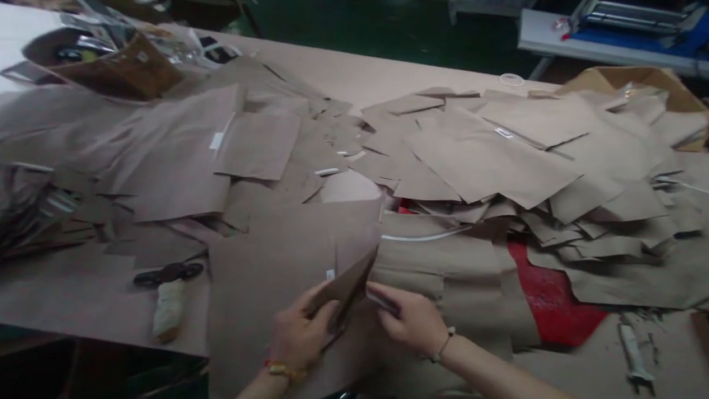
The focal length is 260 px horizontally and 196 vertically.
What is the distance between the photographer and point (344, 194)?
667 millimetres

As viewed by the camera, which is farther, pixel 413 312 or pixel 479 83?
pixel 479 83

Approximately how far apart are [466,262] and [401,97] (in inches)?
27.85

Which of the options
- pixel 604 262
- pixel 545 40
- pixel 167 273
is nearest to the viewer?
pixel 604 262

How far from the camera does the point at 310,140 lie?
693 mm

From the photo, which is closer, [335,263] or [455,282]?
[455,282]

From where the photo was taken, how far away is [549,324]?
0.47 m

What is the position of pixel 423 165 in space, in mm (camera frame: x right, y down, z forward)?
(184, -120, 658)

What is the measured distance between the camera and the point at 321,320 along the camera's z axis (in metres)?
0.42

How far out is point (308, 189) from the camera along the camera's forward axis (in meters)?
0.67

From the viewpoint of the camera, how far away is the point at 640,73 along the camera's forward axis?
673mm

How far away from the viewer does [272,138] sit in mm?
671

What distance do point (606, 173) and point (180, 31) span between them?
1518 millimetres

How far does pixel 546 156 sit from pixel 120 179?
0.96 metres

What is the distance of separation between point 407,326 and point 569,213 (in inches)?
17.25

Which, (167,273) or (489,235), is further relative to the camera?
(167,273)

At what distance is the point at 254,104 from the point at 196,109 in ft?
0.47

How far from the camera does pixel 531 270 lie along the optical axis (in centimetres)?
51.6

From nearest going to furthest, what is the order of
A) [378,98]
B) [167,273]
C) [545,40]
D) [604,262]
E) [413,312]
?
[413,312] → [604,262] → [167,273] → [378,98] → [545,40]

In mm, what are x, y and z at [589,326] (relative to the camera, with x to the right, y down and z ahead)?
(458, 330, 465)

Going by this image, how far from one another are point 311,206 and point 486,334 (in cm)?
49.6

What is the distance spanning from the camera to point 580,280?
1.590 ft

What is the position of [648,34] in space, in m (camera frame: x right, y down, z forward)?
(1.525, -1.148, 1.005)
